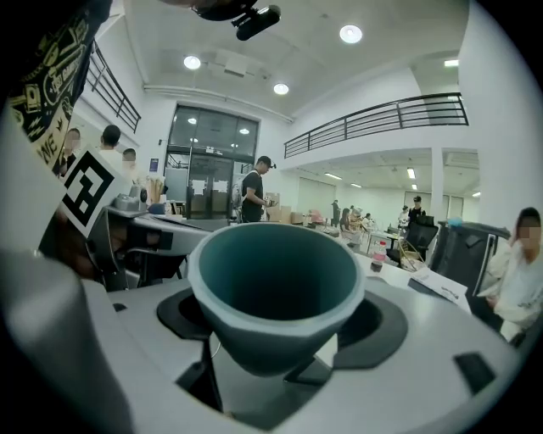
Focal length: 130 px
> Less than 2 m from the camera: is that where the spot at x=235, y=176 is?
no
> Camera-to-spot at x=335, y=186 range? [m]
7.16
> Please determine how far apart the spot at x=373, y=124 and the spot at x=199, y=141 are. [m]
5.74
> The spot at x=373, y=124 — depth? [m]
2.30
> Any idea how far the spot at x=310, y=156 is from the spot at x=321, y=156? [m]
0.58
> distance the spot at x=335, y=186 and the spot at x=235, y=176
[m]
5.66
